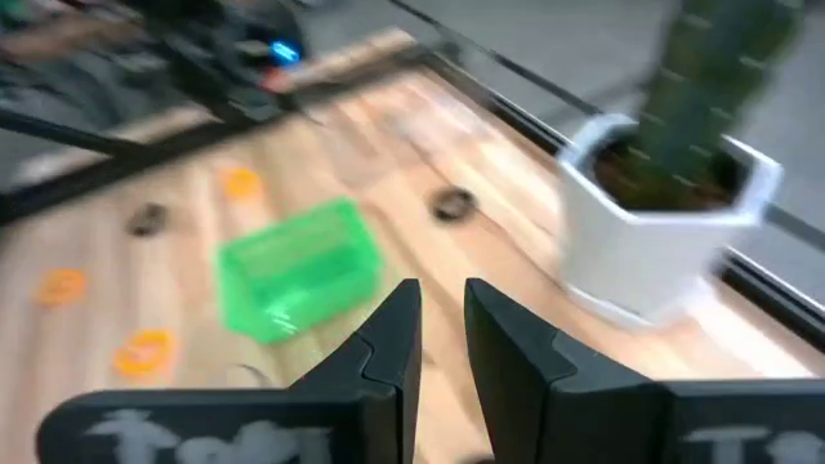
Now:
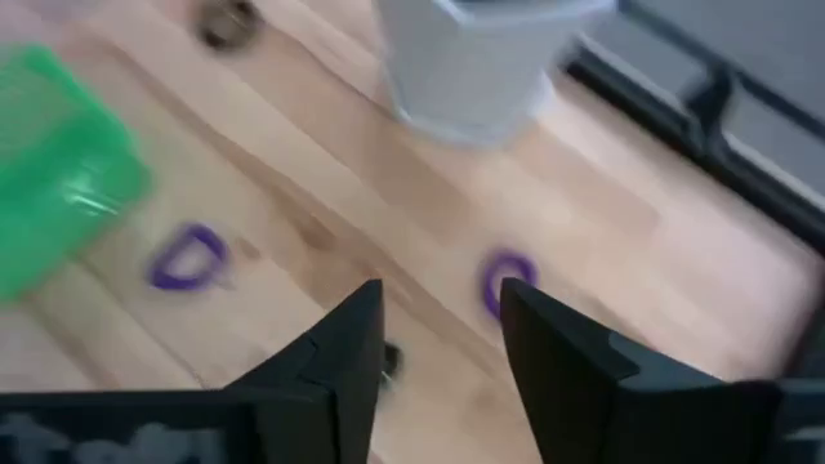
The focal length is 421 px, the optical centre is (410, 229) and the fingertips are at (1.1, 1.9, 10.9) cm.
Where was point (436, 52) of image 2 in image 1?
[606, 244]
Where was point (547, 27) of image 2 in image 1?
[696, 235]
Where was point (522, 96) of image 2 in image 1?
[676, 289]
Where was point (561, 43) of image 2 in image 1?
[711, 251]
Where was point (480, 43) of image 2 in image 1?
[641, 241]
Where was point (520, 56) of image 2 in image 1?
[673, 254]
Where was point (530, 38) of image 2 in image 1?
[682, 242]
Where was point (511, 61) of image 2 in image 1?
[665, 257]
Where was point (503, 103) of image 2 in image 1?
[658, 291]
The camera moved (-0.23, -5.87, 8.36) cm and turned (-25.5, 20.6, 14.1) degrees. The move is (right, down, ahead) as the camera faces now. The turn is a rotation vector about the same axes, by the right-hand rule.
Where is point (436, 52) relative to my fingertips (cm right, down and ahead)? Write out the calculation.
In image 1: (606, 244)
Lens distortion: small
With the camera's turn undone = (606, 244) rotated by (25.5, -20.6, -14.1) degrees = (426, 22)
Parallax in y = 22 - 52 = -30 px
Pixels from centre = 22 - 229 = -207 px
Depth = (focal length * move down - pixels from centre * move ahead) / parallax = (421 * (-5.87) - (-207) * 8.36) / (-30) = (-2471.27 - (-1730.52)) / (-30) = -740.75 / (-30) = 24.7 cm
Right of the camera = (x - centre x) * depth / focal length = (436 - 410) * 24.7 / 421 = 1.5 cm
Down from the camera = (y - centre y) * depth / focal length = (52 - 229) * 24.7 / 421 = -10.4 cm
From the fingertips = (right, down, depth) - fingertips = (1.5, -10.4, 24.7) - (1.1, 1.9, 10.9) = (0.4, -12.3, 13.8) cm
Between the fingers? no
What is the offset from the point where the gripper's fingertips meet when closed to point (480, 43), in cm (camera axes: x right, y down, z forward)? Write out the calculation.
In image 1: (641, 241)
Lens distortion: small
With the camera's turn undone = (641, 241) rotated by (25.5, -20.6, -14.1) degrees = (457, 13)
Parallax in y = 13 - 43 = -30 px
Pixels from centre = 13 - 229 = -216 px
Depth = (focal length * move down - pixels from centre * move ahead) / parallax = (421 * (-5.87) - (-216) * 8.36) / (-30) = (-2471.27 - (-1805.76)) / (-30) = -665.51 / (-30) = 22.2 cm
Right of the camera = (x - centre x) * depth / focal length = (480 - 410) * 22.2 / 421 = 3.7 cm
Down from the camera = (y - centre y) * depth / focal length = (43 - 229) * 22.2 / 421 = -9.8 cm
From the fingertips = (right, down, depth) - fingertips = (3.7, -9.8, 22.2) - (1.1, 1.9, 10.9) = (2.6, -11.7, 11.3) cm
Between the fingers? no
